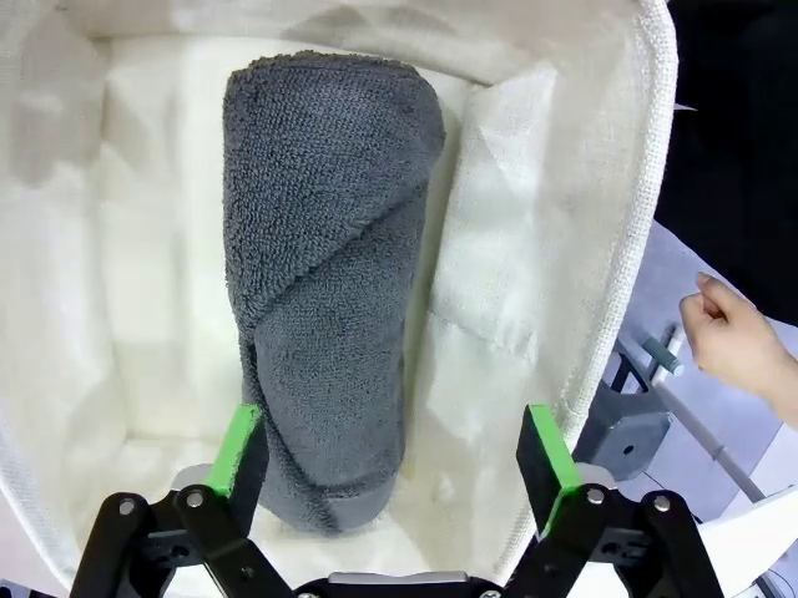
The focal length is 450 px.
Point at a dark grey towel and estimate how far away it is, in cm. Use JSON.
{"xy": [333, 137], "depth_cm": 13.2}
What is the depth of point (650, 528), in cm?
8.1
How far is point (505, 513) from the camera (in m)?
0.187
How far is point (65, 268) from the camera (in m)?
0.177
